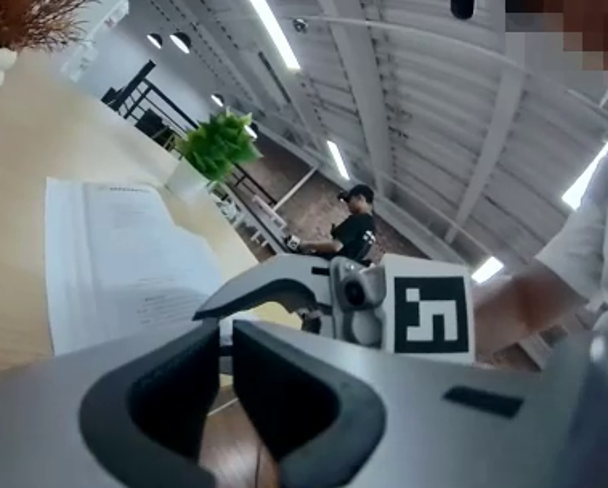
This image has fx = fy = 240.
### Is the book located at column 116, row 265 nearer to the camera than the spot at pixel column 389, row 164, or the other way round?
book located at column 116, row 265

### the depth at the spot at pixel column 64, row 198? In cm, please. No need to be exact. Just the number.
20

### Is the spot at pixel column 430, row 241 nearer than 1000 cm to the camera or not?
Yes.

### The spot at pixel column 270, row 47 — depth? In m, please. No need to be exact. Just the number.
3.03

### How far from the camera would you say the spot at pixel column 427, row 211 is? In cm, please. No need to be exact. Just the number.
422

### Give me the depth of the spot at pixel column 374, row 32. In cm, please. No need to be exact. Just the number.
201

